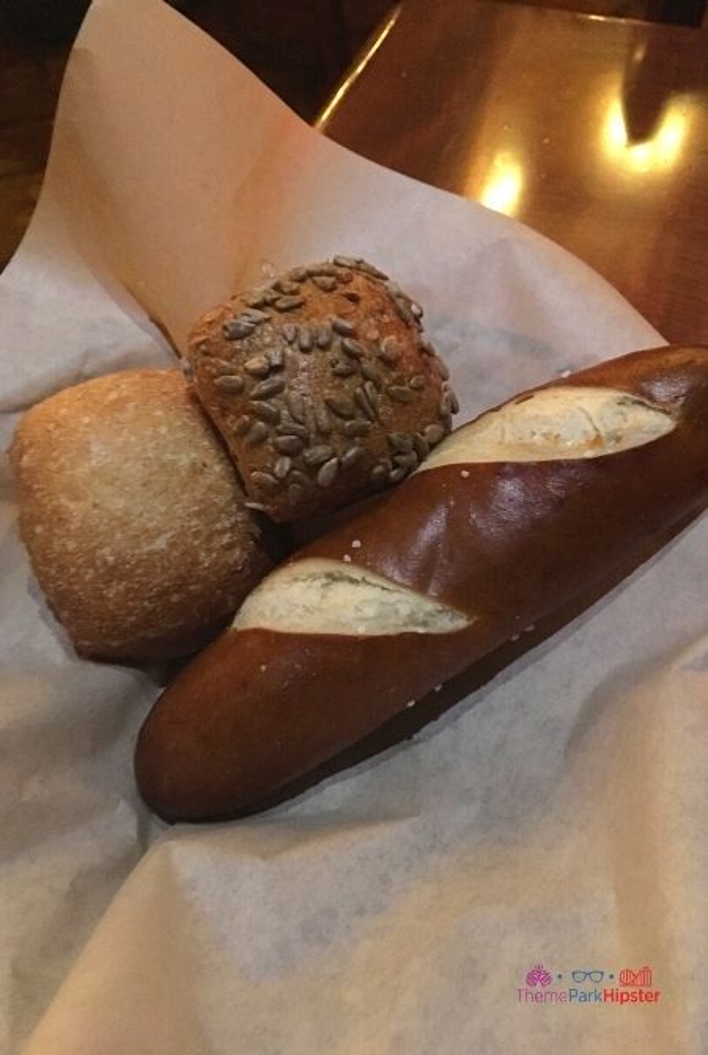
1. Could you tell me the width of the round bread roll located at column 132, row 514? Give it in millimeters. Answer in a sentence.
The estimated width of the round bread roll located at column 132, row 514 is 71 millimeters.
2. How much is the width of the sunflower seed roll located at column 321, row 385? Give it in millimeters. Answer in a sentence.
A grasp on the sunflower seed roll located at column 321, row 385 requires a jaw opening of about 61 millimeters.
3. Depth of the round bread roll located at column 132, row 514 from the viewer? Give it in millimeters. Answer in a sentence.
Seen from the camera, the round bread roll located at column 132, row 514 lies at a depth of 375 millimeters.
4. Please tell me the depth of the sunflower seed roll located at column 321, row 385 as seen from the camera. Give it in millimeters. Answer in a sentence.
The image puts the sunflower seed roll located at column 321, row 385 at a depth of 365 millimeters.
